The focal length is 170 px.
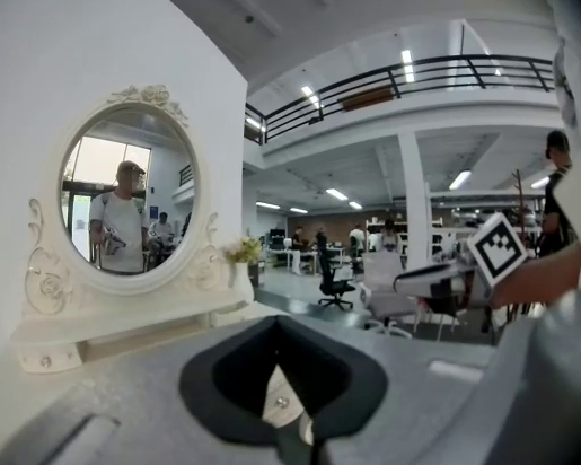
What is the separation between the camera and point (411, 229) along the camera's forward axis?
1.86 meters

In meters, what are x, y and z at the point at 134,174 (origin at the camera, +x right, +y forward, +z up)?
(-0.516, 0.420, 0.200)

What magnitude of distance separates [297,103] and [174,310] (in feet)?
11.72

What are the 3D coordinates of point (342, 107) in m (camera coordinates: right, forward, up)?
(0.912, 2.465, 2.070)

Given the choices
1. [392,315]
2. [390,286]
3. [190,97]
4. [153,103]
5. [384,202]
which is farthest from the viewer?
[384,202]

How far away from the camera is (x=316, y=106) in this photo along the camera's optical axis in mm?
2705

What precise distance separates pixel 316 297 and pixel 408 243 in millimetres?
2193

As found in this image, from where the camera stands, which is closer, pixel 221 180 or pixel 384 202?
pixel 221 180

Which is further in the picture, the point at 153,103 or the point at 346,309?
the point at 346,309

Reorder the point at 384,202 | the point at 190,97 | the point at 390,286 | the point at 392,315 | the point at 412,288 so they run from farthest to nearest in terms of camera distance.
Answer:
1. the point at 384,202
2. the point at 390,286
3. the point at 392,315
4. the point at 190,97
5. the point at 412,288

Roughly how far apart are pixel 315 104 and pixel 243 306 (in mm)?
3419

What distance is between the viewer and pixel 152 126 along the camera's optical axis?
438 millimetres

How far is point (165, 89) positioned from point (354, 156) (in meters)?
3.20

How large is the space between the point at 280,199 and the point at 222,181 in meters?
3.99

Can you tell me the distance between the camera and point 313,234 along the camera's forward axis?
5.00 m

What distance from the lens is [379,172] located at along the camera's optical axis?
3.60 meters

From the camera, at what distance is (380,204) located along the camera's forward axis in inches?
216.05

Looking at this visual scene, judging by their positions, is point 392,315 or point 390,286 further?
point 390,286

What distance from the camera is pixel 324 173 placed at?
3.79m

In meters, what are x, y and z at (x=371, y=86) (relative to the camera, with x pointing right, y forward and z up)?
(1.406, 2.211, 2.390)

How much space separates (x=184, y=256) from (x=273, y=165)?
281.6 cm

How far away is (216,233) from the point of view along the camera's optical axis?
66.1 cm

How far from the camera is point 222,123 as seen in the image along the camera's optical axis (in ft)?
2.26
